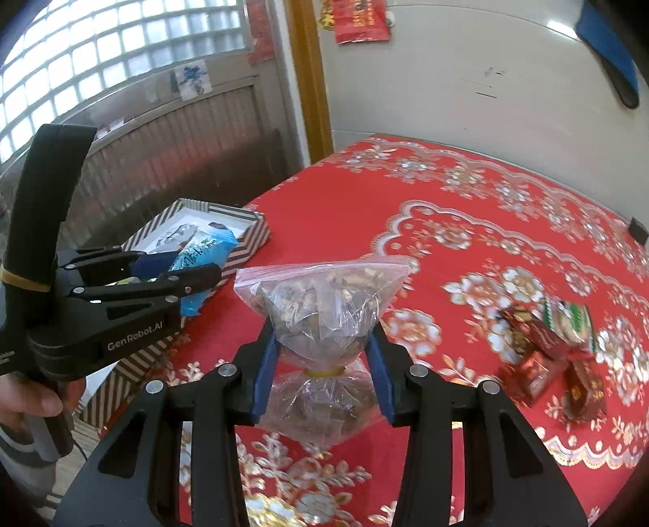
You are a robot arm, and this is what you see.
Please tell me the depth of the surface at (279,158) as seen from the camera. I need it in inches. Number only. 26.3
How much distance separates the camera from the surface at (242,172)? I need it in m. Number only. 0.586
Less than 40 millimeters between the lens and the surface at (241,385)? No.
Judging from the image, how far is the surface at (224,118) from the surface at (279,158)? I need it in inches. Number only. 8.6
